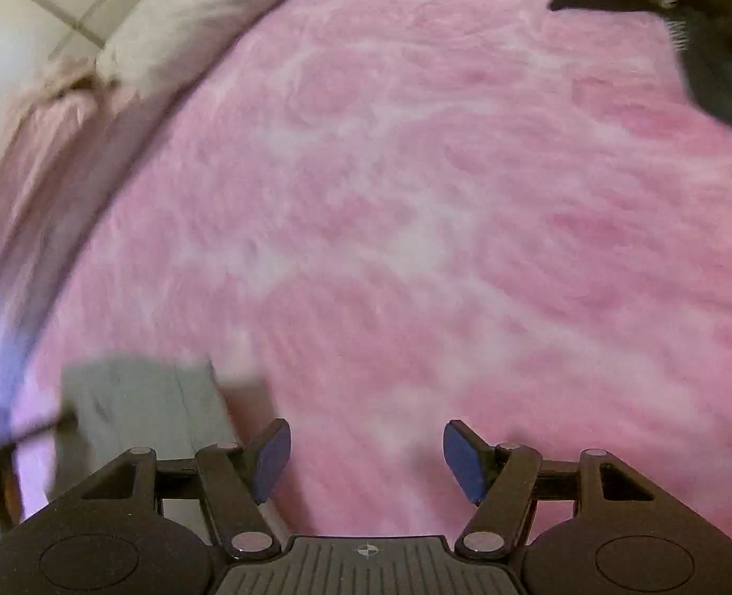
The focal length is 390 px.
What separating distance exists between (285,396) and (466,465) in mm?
138

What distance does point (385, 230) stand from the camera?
0.217 metres

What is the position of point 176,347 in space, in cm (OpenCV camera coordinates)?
(-15.3, 3.7, 28.9)

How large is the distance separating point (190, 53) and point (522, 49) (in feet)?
1.346

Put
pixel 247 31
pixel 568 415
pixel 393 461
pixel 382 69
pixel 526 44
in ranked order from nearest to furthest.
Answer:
1. pixel 568 415
2. pixel 393 461
3. pixel 526 44
4. pixel 382 69
5. pixel 247 31

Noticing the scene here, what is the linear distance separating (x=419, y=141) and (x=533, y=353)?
0.472 ft

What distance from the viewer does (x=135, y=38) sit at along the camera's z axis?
38.9 centimetres

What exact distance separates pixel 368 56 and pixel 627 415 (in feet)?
1.010

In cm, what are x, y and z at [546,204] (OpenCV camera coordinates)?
(8.7, -4.7, 17.3)

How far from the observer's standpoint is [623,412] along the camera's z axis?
126 mm

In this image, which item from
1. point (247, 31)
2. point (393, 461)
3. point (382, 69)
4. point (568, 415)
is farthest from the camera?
point (247, 31)

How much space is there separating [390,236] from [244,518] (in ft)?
0.571

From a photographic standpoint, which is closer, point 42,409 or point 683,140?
point 683,140

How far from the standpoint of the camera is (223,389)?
24.4cm

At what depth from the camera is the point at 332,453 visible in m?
0.189

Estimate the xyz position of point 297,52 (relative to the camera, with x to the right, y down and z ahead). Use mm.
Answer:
(-69, -252, 342)

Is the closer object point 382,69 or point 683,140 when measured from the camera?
point 683,140

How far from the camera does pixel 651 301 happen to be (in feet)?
0.436

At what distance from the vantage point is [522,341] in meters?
0.159

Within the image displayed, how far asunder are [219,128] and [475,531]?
413mm

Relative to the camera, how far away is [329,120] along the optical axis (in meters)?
0.276

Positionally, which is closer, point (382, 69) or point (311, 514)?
point (311, 514)

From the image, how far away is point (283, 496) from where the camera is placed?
19.4 cm
